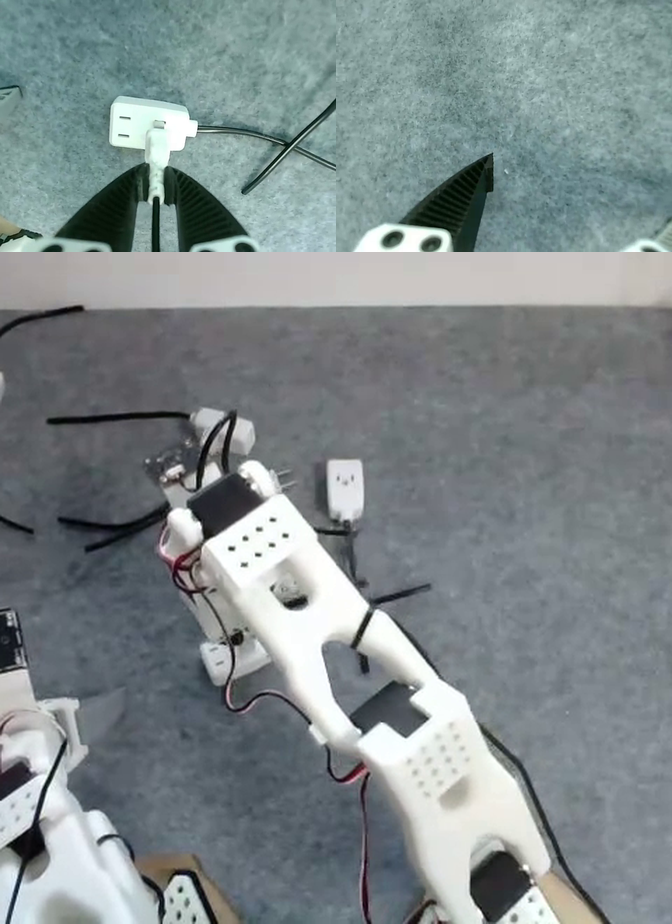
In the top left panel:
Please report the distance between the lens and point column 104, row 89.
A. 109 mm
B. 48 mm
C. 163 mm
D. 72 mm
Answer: C
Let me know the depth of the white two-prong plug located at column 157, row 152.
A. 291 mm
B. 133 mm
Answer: B
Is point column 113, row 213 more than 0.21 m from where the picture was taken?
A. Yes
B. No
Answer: B
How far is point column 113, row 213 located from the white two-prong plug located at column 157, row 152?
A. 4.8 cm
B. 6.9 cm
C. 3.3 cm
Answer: A
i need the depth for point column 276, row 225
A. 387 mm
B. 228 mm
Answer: B
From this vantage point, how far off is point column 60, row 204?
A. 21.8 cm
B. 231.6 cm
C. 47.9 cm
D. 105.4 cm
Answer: A
